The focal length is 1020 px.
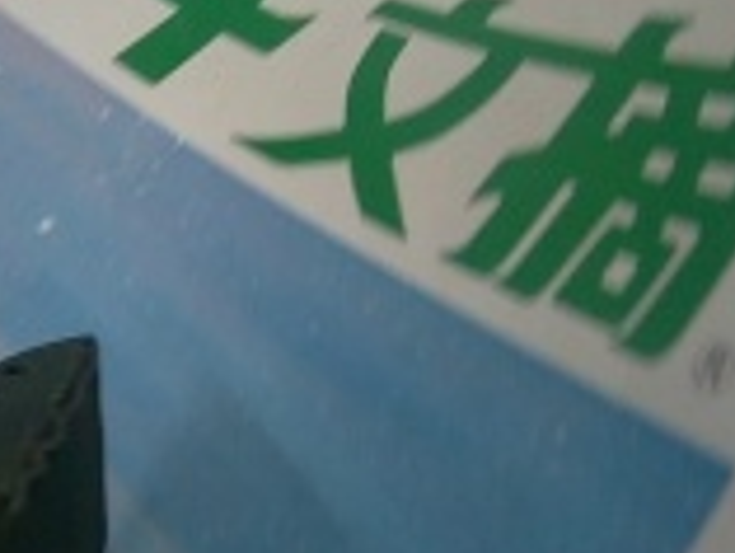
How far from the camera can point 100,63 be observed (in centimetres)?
14.4

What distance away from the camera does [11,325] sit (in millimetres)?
108

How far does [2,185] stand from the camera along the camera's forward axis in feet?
0.424

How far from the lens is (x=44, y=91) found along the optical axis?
0.474 feet

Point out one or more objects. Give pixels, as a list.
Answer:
- lifted cover (348, 372)

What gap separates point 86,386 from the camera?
85 mm

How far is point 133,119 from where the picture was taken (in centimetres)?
12.7

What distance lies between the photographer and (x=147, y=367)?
101mm

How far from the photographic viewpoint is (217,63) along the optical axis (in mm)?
132
